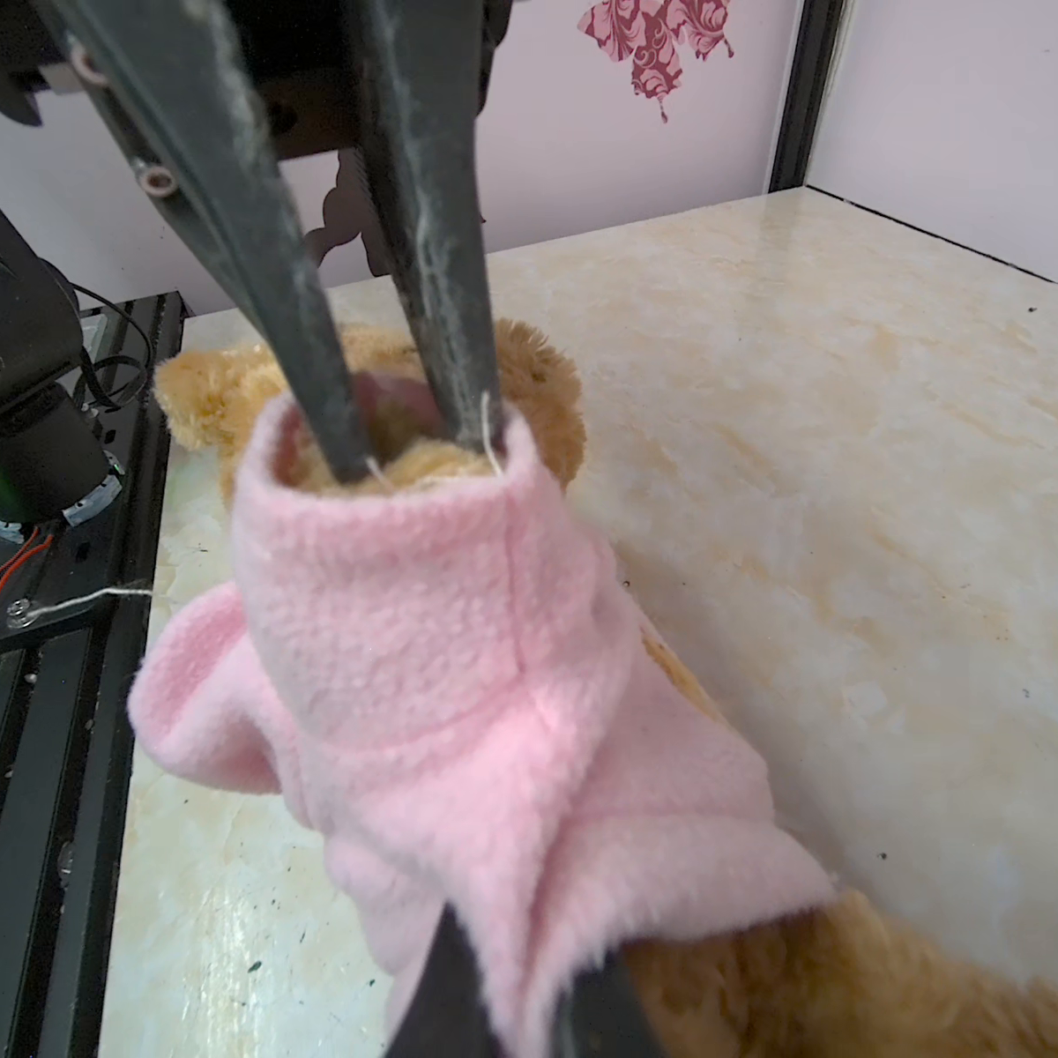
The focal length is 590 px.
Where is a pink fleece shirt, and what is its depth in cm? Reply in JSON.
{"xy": [413, 677], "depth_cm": 7.1}
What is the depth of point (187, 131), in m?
0.067
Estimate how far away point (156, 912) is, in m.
0.206
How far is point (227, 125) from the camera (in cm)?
6.8
